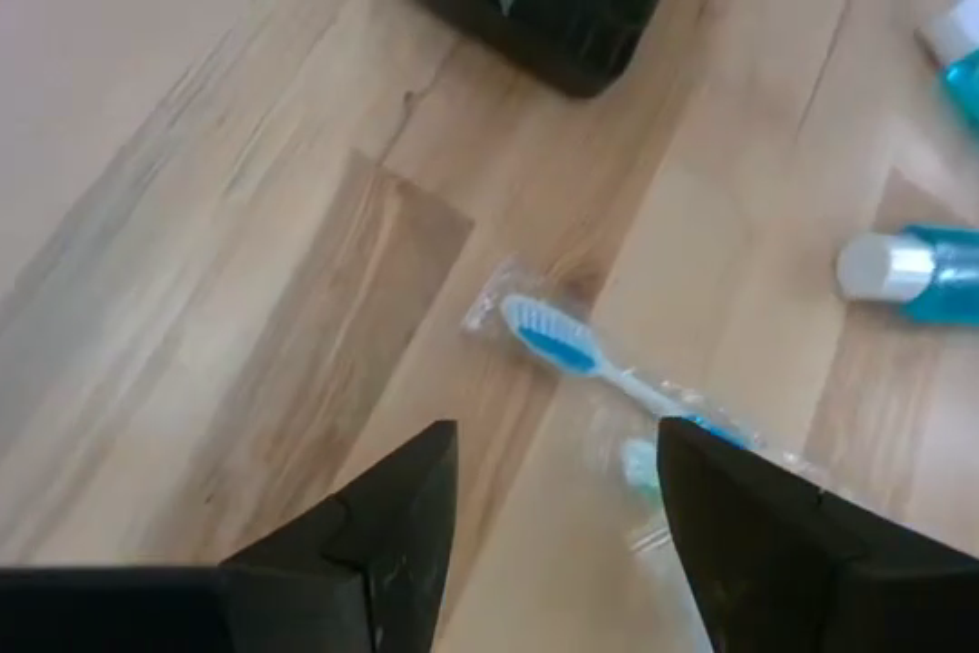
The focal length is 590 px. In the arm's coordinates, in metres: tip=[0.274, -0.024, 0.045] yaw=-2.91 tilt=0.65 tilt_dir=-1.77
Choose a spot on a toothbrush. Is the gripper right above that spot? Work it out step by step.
Toothbrush: pixel (553, 334)
Where the gripper would land: (485, 446)
Offset right in the picture ≈ 0.017 m
Offset up in the picture ≈ 0.031 m
Picture right, in the arm's axes = (cos(yaw), sin(yaw)) = (cos(-2.91), sin(-2.91)) = (-0.973, -0.230)
Picture up, in the arm's axes = (-sin(yaw), cos(yaw)) = (0.230, -0.973)
Move = offset right · picture right + offset up · picture up = 0.017 · (-0.973, -0.230) + 0.031 · (0.230, -0.973) = (-0.009, -0.034) m
Target = tip + move = (0.274, -0.024) + (-0.009, -0.034) = (0.265, -0.058) m
Length of the move = √((-0.009)² + (-0.034)²) = 0.035 m
Lined up (within 0.02 m)? 0.035 ≥ 0.02, so no
